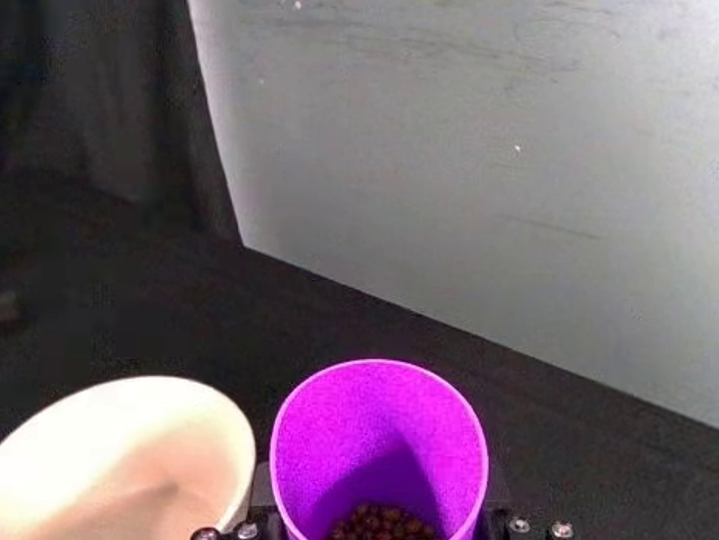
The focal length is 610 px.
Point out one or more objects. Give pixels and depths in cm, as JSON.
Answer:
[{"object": "bowl", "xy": [105, 498], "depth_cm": 34.2}, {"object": "cup", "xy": [378, 475], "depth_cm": 17.5}]

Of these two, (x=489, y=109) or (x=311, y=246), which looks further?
(x=311, y=246)

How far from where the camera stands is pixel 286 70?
86.5 centimetres

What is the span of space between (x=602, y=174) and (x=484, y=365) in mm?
331

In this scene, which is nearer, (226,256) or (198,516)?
(198,516)

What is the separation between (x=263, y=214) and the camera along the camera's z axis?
104.5 cm

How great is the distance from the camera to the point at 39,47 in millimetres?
817

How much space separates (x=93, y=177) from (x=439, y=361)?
0.69 meters

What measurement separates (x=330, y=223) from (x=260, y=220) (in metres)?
0.16

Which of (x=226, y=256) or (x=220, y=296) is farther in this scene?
(x=226, y=256)

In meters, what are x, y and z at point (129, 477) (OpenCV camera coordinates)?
(-0.134, 0.120, 0.348)

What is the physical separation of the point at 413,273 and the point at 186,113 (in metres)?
0.41

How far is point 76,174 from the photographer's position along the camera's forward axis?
0.90 meters

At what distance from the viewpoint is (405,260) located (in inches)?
35.38

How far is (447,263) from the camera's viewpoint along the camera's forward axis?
0.85m

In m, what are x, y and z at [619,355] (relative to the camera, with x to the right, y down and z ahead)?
(0.320, 0.105, 0.763)

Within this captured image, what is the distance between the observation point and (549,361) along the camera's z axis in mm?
831

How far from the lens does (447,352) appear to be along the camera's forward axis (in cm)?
46.2
